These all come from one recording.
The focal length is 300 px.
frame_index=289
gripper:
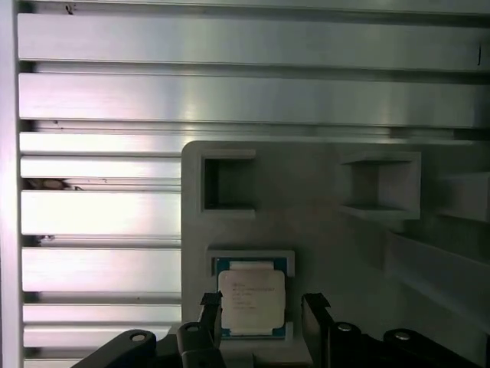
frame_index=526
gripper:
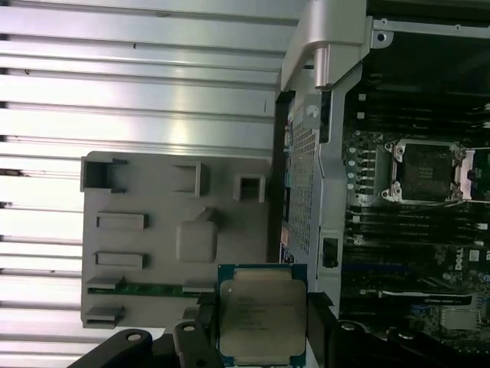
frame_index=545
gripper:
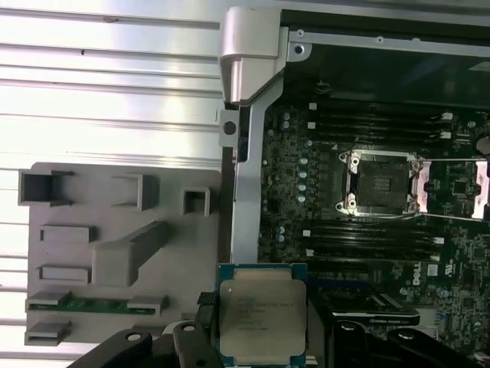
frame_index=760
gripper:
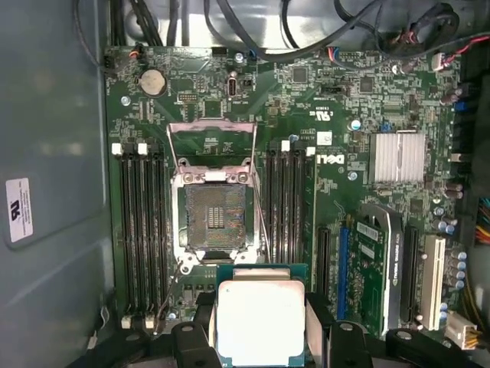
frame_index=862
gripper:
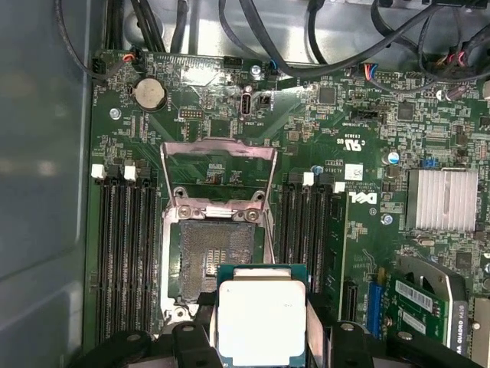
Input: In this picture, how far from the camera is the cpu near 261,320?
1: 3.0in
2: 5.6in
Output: 2: 5.6in
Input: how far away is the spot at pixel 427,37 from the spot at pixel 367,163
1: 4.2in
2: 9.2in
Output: 1: 4.2in
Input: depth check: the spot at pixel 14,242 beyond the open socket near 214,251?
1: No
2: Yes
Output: 1: No
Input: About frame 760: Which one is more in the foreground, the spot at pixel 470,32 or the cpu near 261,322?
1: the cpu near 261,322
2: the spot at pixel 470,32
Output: 1: the cpu near 261,322
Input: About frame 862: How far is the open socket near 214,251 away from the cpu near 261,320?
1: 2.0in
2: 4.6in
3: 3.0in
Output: 3: 3.0in
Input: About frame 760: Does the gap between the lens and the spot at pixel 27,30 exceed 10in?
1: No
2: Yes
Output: 1: No
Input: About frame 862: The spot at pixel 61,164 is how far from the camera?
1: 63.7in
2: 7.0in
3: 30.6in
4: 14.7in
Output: 2: 7.0in
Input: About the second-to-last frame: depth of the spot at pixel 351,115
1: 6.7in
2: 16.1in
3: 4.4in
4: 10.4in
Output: 4: 10.4in
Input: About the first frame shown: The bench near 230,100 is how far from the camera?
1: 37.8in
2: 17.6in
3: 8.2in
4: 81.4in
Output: 3: 8.2in
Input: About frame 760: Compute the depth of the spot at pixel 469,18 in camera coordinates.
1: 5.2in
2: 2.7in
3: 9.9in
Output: 3: 9.9in
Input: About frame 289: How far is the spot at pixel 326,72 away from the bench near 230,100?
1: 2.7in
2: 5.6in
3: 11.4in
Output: 1: 2.7in
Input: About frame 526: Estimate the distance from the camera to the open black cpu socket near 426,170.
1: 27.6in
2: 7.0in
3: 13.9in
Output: 3: 13.9in
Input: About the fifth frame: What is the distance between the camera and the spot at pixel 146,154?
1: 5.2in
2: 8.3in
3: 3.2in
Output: 2: 8.3in
